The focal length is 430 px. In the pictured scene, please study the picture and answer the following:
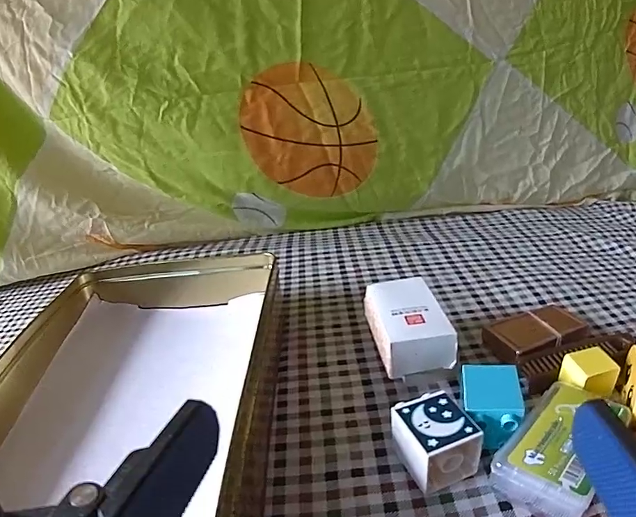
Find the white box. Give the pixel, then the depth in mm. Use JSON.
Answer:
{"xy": [411, 335], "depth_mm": 231}

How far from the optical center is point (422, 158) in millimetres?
493

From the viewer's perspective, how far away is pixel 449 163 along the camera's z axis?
501 millimetres

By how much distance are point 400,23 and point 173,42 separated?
0.252 m

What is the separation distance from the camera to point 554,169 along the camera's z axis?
519mm

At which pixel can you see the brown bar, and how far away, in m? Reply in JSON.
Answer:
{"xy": [534, 328], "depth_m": 0.271}

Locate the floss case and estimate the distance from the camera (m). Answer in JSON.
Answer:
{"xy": [538, 462], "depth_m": 0.157}

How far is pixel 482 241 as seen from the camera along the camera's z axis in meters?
0.459

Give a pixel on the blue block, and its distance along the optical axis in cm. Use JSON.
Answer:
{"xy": [493, 394], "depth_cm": 19.8}

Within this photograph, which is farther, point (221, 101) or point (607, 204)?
point (607, 204)

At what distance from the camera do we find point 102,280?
368 mm

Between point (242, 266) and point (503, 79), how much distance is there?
0.388 metres

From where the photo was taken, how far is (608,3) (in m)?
0.428

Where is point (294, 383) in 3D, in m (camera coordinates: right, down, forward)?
(-0.017, 0.082, 0.275)

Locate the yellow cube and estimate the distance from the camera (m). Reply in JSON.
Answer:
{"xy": [587, 370], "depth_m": 0.204}

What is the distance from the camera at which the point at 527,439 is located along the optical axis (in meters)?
0.171

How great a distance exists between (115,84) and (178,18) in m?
0.097

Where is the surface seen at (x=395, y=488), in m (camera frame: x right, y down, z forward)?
(0.035, 0.114, 0.187)

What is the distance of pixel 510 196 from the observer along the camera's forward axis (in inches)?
20.99

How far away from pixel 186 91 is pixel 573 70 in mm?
495

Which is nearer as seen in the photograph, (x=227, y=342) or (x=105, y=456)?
(x=105, y=456)

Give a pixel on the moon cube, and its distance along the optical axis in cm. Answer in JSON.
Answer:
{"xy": [436, 440], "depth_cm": 17.6}

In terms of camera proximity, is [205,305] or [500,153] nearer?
[205,305]
